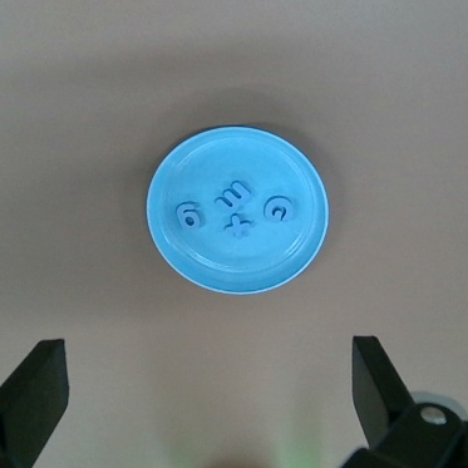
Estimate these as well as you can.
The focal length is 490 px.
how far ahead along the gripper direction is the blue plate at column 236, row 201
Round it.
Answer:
about 15 inches
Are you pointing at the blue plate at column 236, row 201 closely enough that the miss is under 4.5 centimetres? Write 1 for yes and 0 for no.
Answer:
1
